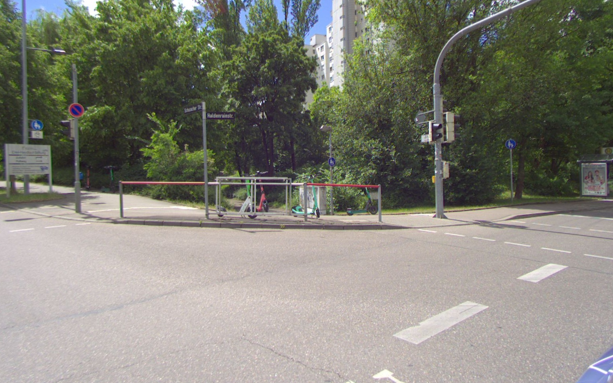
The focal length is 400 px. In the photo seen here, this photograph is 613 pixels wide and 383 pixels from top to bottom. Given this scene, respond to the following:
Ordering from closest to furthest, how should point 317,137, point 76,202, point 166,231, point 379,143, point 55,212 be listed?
point 166,231
point 55,212
point 76,202
point 379,143
point 317,137

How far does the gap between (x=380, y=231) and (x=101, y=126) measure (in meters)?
17.8

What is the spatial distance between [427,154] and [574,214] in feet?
22.2

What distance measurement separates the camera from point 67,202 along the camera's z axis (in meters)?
14.2

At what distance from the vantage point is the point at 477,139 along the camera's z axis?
18960 mm

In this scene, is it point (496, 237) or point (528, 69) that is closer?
point (496, 237)

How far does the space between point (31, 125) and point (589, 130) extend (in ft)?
84.0

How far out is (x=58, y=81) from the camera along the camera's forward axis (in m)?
18.0

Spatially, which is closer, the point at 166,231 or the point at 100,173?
the point at 166,231

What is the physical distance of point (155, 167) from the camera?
1780cm

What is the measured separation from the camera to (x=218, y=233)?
28.7 feet

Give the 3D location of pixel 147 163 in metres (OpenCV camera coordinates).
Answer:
(-7.57, -1.28, 18.36)

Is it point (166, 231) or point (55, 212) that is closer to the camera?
point (166, 231)

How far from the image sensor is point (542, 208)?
15.3 metres

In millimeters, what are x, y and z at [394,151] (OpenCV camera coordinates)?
(4086, -1804, 18641)

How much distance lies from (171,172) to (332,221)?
10292 millimetres

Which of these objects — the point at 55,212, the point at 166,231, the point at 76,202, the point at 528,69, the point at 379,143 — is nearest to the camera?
the point at 166,231

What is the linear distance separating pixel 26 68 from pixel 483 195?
2085 cm

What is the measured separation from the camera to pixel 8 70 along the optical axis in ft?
52.4

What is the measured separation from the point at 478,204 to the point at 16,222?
1698 cm

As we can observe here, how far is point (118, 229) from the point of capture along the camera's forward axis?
902cm

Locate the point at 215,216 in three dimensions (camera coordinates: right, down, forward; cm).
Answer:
(-244, 64, 1051)

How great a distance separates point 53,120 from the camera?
62.1ft
